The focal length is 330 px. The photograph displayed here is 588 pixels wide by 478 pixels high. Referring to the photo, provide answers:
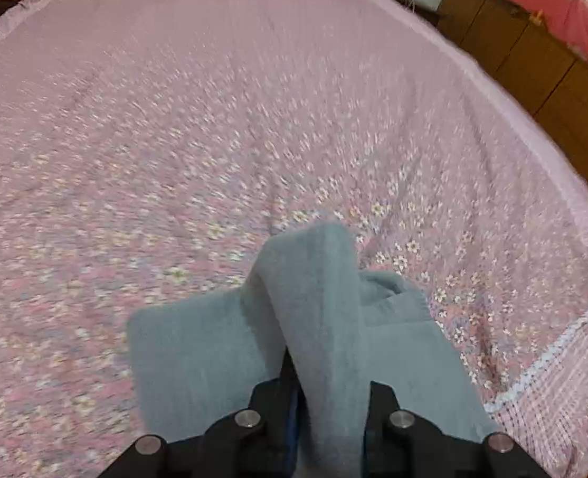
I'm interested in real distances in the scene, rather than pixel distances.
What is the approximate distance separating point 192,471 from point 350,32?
0.75 m

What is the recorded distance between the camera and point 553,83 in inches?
45.41

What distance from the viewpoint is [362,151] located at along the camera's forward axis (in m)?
0.34

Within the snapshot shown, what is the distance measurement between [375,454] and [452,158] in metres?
0.40

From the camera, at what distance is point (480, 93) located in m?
0.59

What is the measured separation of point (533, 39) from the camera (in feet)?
3.88

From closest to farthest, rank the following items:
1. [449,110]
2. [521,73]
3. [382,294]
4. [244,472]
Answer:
[244,472] → [382,294] → [449,110] → [521,73]

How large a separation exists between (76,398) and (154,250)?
116mm

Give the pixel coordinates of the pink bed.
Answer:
(174, 123)

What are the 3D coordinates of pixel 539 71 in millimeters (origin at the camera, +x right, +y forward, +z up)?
(1294, 1215, 964)

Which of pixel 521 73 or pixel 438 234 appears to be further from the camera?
pixel 521 73

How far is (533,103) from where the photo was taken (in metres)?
1.30

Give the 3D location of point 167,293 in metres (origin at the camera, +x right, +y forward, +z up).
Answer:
(-0.083, 0.198, -0.034)

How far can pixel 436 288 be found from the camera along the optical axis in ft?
0.79

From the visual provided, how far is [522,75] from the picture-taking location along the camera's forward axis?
1317 mm

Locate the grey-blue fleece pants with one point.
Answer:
[238, 340]

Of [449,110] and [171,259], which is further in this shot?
[449,110]

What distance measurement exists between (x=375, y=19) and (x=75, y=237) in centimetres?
89.6

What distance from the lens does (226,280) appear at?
0.21 m
